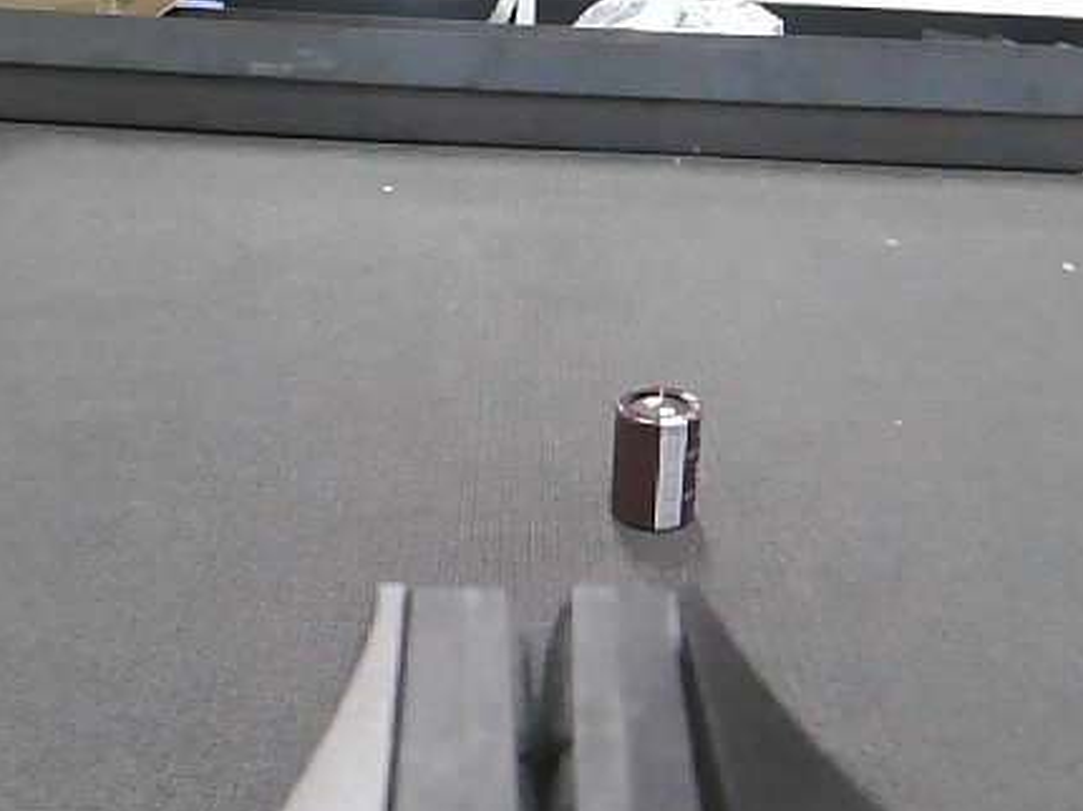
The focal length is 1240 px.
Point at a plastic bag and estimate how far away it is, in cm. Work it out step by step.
Location: (630, 8)
Endpoints: (593, 7), (772, 14)
Size in the image = √((772 - 593)² + (14 - 7)²) = 179 px
Real size ≈ 22.1 cm
Distance from the camera = focal length · real size / size in the image = 1240 · 22.1 / 179 = 153.1 cm
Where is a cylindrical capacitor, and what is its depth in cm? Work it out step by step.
Location: (658, 419)
Endpoints: (656, 389), (656, 530)
Size in the image = 530 - 389 = 141 px
Real size ≈ 4.9 cm
Distance from the camera = focal length · real size / size in the image = 1240 · 4.9 / 141 = 43.1 cm
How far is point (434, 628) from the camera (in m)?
0.102
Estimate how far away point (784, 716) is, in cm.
9.7
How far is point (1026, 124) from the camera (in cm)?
87.7
